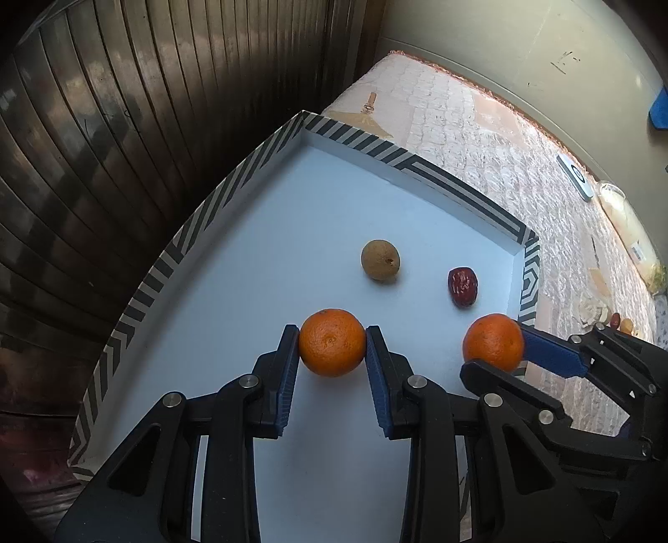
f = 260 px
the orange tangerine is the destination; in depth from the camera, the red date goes closer
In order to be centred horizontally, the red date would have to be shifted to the left.
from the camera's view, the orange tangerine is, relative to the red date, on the left.
